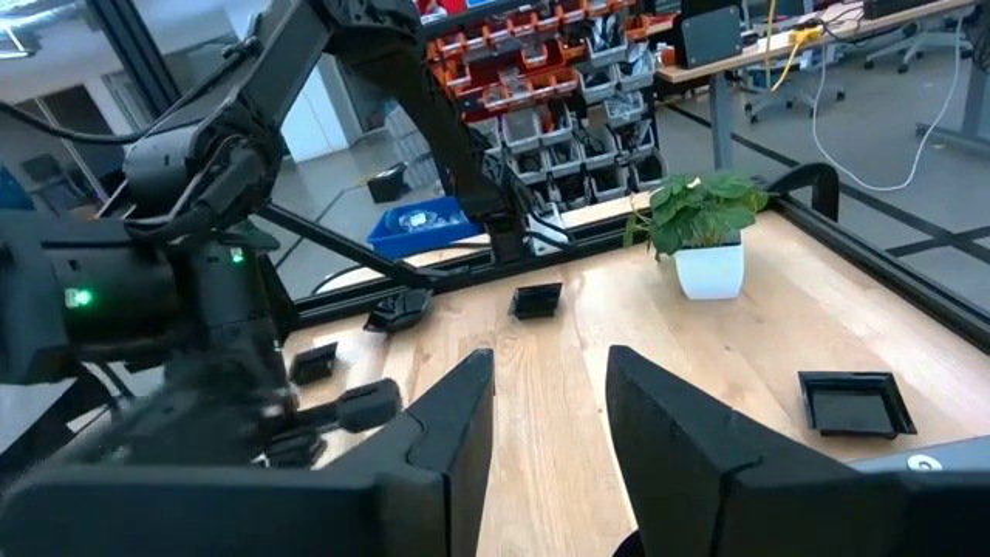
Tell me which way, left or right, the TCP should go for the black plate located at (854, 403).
right
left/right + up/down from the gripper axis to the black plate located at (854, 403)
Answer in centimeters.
right: 26 cm, down: 16 cm
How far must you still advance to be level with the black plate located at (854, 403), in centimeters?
23 cm
